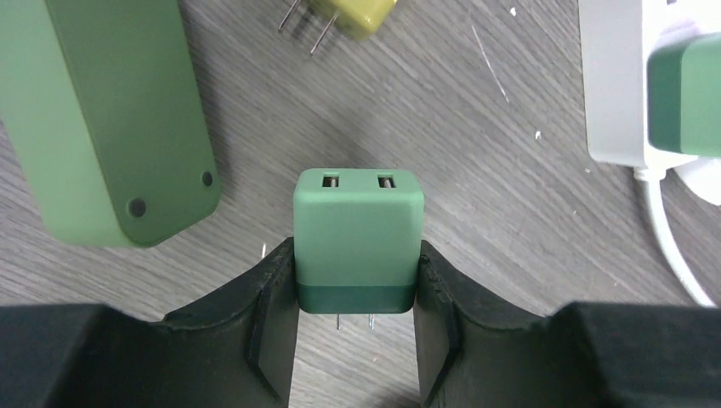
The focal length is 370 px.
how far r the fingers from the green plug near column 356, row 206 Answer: Around 40 mm.
